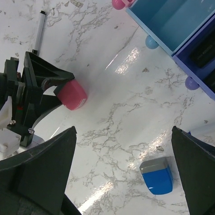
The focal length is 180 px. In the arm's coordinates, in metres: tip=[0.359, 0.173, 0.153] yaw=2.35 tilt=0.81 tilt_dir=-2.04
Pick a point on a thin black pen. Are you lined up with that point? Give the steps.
Thin black pen: pixel (38, 31)
Where the gripper would land if lowered vertically: (151, 111)
Gap right in the picture ≈ -0.212 m
Gap up in the picture ≈ 0.144 m
Picture right, in the arm's axes = (cos(yaw), sin(yaw)) = (cos(2.35), sin(2.35)) = (-0.703, 0.711)
Picture up, in the arm's axes = (-sin(yaw), cos(yaw)) = (-0.711, -0.703)
Move = gap right × picture right + gap up × picture up = -0.212 × (-0.703, 0.711) + 0.144 × (-0.711, -0.703) = (0.047, -0.252) m
New position = tip + move = (0.359, 0.173) + (0.047, -0.252) = (0.406, -0.079) m
Distance to move = √(0.047² + (-0.252)²) = 0.256 m
Lined up (within 0.02 m)? 0.256 ≥ 0.02, so no
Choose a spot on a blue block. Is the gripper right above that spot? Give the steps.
Blue block: pixel (157, 176)
Where the gripper would land if lowered vertically: (151, 111)
Gap right in the picture ≈ 0.015 m
Gap up in the picture ≈ -0.097 m
Picture right, in the arm's axes = (cos(yaw), sin(yaw)) = (cos(2.35), sin(2.35)) = (-0.703, 0.711)
Picture up, in the arm's axes = (-sin(yaw), cos(yaw)) = (-0.711, -0.703)
Move = gap right × picture right + gap up × picture up = 0.015 × (-0.703, 0.711) + (-0.097) × (-0.711, -0.703) = (0.058, 0.079) m
New position = tip + move = (0.359, 0.173) + (0.058, 0.079) = (0.417, 0.252) m
Distance to move = √(0.058² + 0.079²) = 0.098 m
Lined up (within 0.02 m)? 0.098 ≥ 0.02, so no
